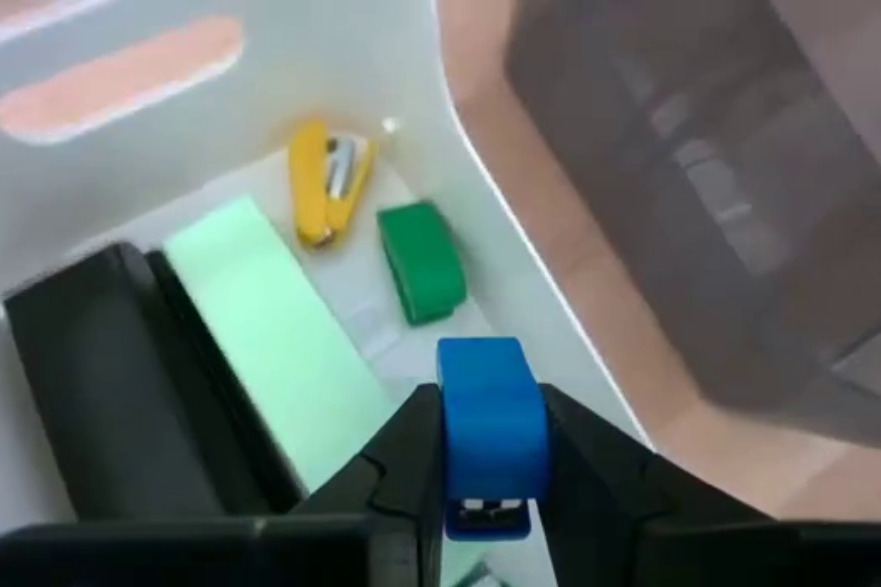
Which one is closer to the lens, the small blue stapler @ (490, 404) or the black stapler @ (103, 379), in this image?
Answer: the small blue stapler
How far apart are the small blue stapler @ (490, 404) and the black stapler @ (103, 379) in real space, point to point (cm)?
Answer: 8.8 centimeters
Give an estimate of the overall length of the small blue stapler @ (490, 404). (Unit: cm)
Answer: 3.6 centimeters
